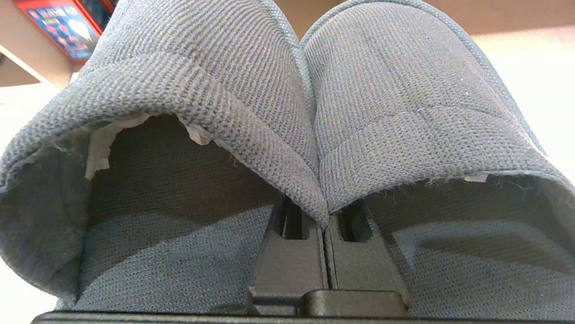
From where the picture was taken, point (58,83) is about 75.1 cm away.
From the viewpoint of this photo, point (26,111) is 77.2 cm away.
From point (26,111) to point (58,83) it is 12.6 cm.
